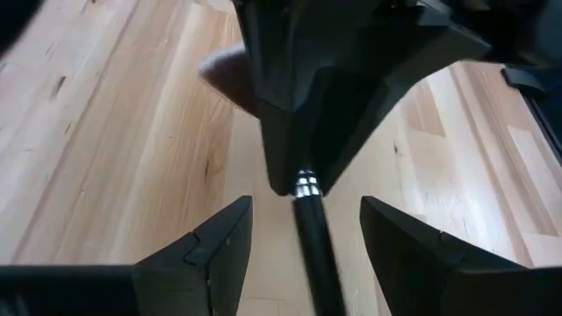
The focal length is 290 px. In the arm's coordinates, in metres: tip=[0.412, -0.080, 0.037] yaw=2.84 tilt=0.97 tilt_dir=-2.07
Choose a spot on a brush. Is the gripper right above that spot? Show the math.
Brush: at (309, 230)
Going straight down, the gripper lands at: (309, 210)
Gap right in the picture ≈ -0.003 m
Gap up in the picture ≈ -0.011 m
Picture right, in the arm's axes = (cos(yaw), sin(yaw)) = (cos(2.84), sin(2.84)) = (-0.955, 0.297)
Picture up, in the arm's axes = (-sin(yaw), cos(yaw)) = (-0.297, -0.955)
Move = gap right · picture right + gap up · picture up = -0.003 · (-0.955, 0.297) + (-0.011) · (-0.297, -0.955) = (0.006, 0.010) m
Goal = tip + move = (0.412, -0.080) + (0.006, 0.010) = (0.418, -0.070) m
Length of the move = √(0.006² + 0.010²) = 0.012 m
Lined up (within 0.02 m)? 0.012 < 0.02, so yes
